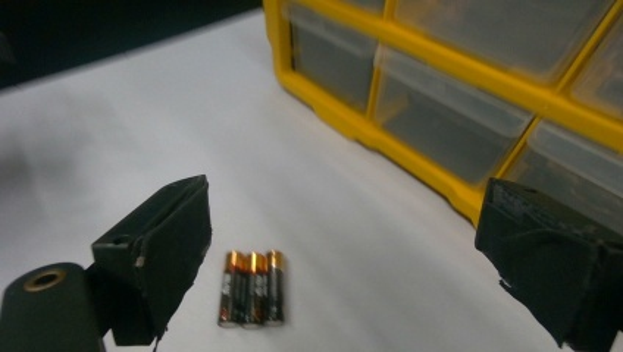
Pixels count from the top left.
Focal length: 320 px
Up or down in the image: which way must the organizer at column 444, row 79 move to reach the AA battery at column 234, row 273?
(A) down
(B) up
A
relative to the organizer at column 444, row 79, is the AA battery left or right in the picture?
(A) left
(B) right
A
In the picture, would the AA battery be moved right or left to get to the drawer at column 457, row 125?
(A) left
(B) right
B
